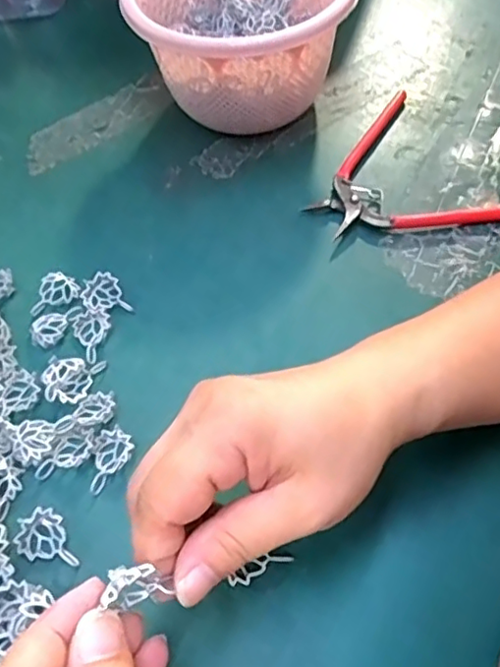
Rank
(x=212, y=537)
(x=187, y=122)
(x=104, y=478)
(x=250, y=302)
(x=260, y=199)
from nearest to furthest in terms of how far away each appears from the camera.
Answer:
1. (x=212, y=537)
2. (x=104, y=478)
3. (x=250, y=302)
4. (x=260, y=199)
5. (x=187, y=122)

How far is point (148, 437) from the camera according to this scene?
0.31 metres

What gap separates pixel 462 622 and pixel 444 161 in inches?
11.20

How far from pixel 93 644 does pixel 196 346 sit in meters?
0.18

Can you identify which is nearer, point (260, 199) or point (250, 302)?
point (250, 302)

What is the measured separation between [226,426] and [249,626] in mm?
109

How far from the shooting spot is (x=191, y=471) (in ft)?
0.66

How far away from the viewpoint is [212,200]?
15.94 inches

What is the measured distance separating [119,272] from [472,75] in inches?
11.88

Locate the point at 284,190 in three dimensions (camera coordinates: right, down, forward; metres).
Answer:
(0.023, -0.094, 0.403)

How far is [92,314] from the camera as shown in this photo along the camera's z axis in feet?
1.15

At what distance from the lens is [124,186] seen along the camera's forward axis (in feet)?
1.37

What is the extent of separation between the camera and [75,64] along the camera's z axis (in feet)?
1.65

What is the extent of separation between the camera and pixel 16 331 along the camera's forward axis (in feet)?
1.16

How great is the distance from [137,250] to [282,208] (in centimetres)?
9.6

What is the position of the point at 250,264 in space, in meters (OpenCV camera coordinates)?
(0.000, -0.042, 0.371)

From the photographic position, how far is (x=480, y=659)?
24.3 centimetres

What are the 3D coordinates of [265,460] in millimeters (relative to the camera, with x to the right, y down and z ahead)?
(5, 43, 206)

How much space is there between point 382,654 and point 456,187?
0.28 meters

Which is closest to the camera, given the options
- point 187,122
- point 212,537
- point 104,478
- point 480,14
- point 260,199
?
point 212,537

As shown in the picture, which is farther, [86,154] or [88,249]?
[86,154]

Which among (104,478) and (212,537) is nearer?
(212,537)

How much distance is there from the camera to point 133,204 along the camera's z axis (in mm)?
408
